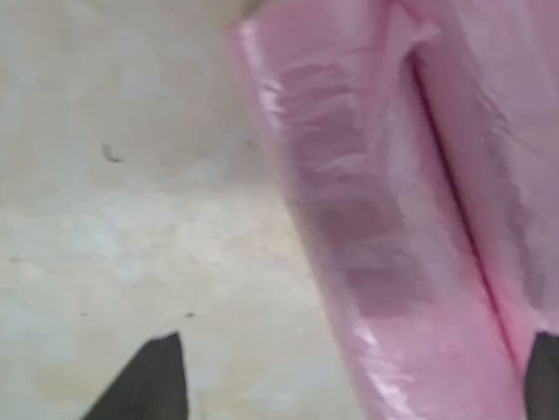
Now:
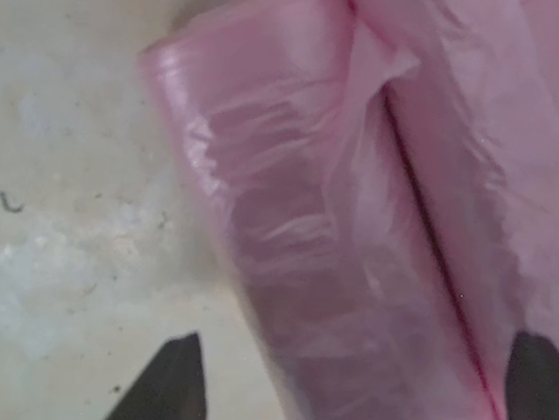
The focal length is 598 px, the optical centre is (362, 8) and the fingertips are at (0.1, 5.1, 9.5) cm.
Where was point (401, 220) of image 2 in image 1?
[424, 158]
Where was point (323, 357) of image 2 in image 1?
[362, 267]
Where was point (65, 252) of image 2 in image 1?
[152, 196]
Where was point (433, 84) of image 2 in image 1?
[451, 48]
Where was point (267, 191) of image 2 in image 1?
[322, 133]
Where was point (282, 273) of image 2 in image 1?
[332, 199]
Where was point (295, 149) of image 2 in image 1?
[343, 101]
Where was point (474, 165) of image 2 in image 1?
[483, 114]
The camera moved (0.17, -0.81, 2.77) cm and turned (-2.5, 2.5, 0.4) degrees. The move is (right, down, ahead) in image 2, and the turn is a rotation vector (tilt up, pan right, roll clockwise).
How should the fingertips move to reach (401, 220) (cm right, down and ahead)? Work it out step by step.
Same point in image 1: (424, 158)
Lens distortion: small
With the camera's turn undone = (424, 158) rotated by (2.5, -2.5, -0.4) degrees = (398, 130)
Shift in y = 130 - 220 = -90 px
Pixels from centre = 130 - 8 = 122 px
Depth = (focal length * move down - pixels from centre * move ahead) / shift = (598 * (-0.81) - 122 * 2.77) / (-90) = (-484.38 - 337.94) / (-90) = -822.32 / (-90) = 9.1 cm
Right of the camera: about 0.6 cm
Down from the camera: about 3.0 cm
From the fingertips = (right, down, depth) - fingertips = (0.6, 3.0, 9.1) - (0.1, 5.1, 9.5) = (0.5, -2.1, -0.4) cm
Would closing now pinch that exact spot? no
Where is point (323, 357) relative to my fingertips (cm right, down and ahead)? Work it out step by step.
Same point in image 1: (362, 267)
Lens distortion: small
With the camera's turn undone = (362, 267) rotated by (2.5, -2.5, -0.4) degrees = (338, 237)
Shift in y = 237 - 357 = -120 px
Pixels from centre = 237 - 8 = 229 px
Depth = (focal length * move down - pixels from centre * move ahead) / shift = (598 * (-0.81) - 229 * 2.77) / (-120) = (-484.38 - 634.33) / (-120) = -1118.71 / (-120) = 9.3 cm
Right of the camera: about -0.6 cm
Down from the camera: about 5.0 cm
From the fingertips = (right, down, depth) - fingertips = (-0.6, 5.0, 9.3) - (0.1, 5.1, 9.5) = (-0.7, -0.1, -0.2) cm
Would closing now pinch that exact spot? yes
